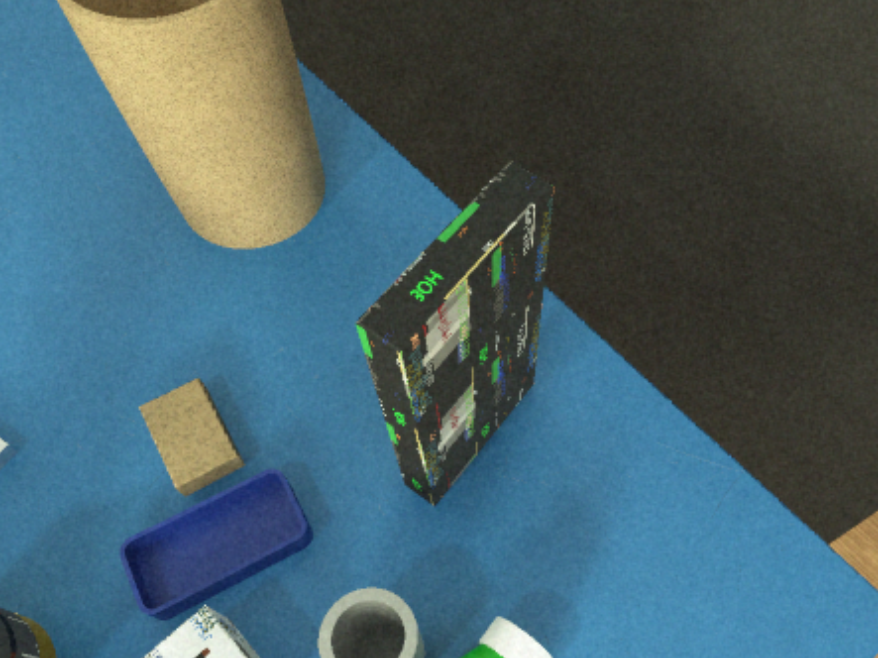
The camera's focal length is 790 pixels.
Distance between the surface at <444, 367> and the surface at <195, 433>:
16.8 cm
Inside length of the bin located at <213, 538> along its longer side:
7.6 cm
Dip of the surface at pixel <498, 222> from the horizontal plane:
1°
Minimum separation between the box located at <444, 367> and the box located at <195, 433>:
8.1 cm
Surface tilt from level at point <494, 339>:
90°
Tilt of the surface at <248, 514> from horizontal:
0°
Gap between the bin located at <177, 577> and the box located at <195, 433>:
1.3 cm
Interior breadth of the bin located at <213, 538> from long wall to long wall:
3.5 cm
